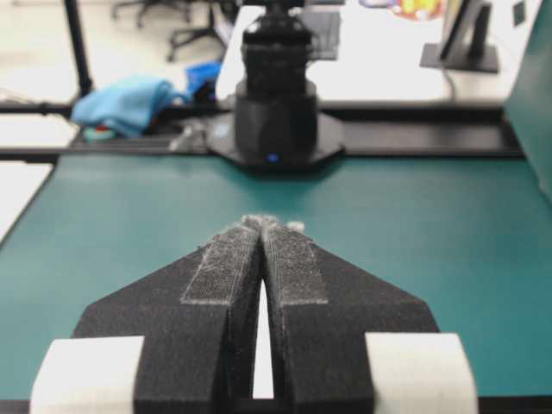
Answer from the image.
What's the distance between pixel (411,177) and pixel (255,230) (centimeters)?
66.3 cm.
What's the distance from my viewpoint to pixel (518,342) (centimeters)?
51.0 cm.
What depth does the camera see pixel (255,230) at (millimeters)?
143 mm.
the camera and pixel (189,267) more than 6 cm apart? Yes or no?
Yes.
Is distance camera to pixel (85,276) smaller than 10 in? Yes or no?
No.
